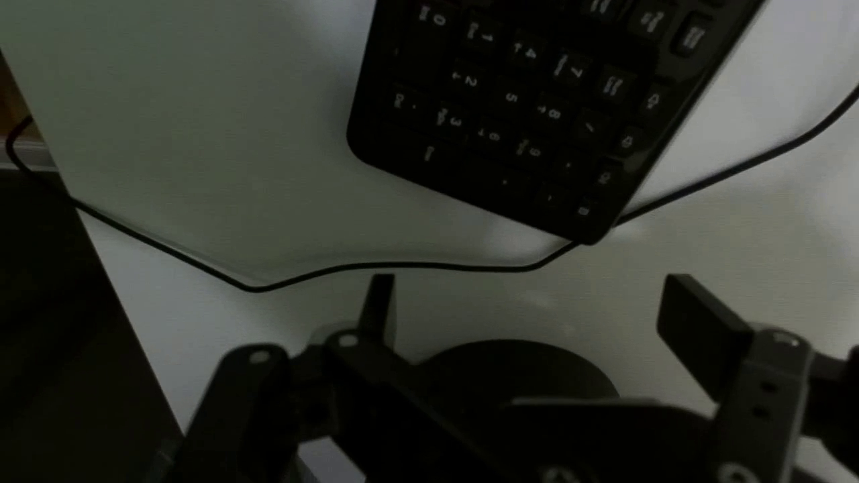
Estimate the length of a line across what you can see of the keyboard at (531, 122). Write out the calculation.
Real span ~ 14.6 cm
Endpoints: (349, 122), (682, 122)
Span in pixels = 682 - 349 = 333 px
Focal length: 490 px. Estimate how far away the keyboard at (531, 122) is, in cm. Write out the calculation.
Depth = focal length * real span / span in pixels = 490 * 14.6 / 333 = 21.5 cm
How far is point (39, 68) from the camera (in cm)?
23.7
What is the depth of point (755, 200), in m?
0.254
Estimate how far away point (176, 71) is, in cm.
23.3
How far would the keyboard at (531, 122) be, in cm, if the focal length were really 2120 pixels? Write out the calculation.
Depth = focal length * real span / span in pixels = 2120 * 14.6 / 333 = 92.9 cm
